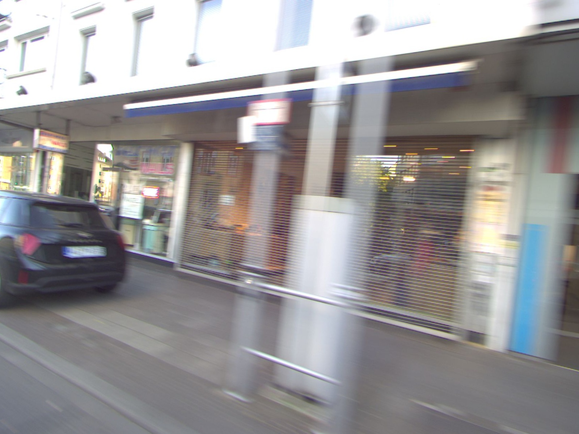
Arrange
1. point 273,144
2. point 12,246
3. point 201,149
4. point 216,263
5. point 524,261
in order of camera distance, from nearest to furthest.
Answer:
point 273,144, point 12,246, point 524,261, point 216,263, point 201,149

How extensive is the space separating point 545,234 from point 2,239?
689 centimetres

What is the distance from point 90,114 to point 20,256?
17.8 feet

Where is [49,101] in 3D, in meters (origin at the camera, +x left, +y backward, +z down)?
(5.48, -8.00, -2.54)

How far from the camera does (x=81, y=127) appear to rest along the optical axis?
33.7ft

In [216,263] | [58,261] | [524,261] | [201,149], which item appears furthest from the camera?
[201,149]

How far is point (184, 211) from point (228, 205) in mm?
1247

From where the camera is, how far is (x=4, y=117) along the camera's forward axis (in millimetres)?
9988

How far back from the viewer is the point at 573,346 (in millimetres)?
5802

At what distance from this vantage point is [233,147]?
734 centimetres

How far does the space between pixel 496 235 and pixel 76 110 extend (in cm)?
894

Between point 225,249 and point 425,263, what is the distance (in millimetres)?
4298

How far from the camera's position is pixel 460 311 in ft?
18.8

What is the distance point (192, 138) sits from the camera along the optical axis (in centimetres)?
764

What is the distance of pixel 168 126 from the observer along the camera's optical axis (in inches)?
301

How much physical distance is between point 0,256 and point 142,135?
18.2 feet

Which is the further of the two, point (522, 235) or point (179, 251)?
point (179, 251)

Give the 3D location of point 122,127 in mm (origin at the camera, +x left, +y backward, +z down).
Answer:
(4503, -9510, -2315)

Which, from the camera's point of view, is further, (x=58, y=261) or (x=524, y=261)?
(x=524, y=261)

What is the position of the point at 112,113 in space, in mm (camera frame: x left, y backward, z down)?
(4089, -8151, -2300)

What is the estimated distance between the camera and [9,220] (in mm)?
4415

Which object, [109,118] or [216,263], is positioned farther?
[109,118]

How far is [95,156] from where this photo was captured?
41.2 ft
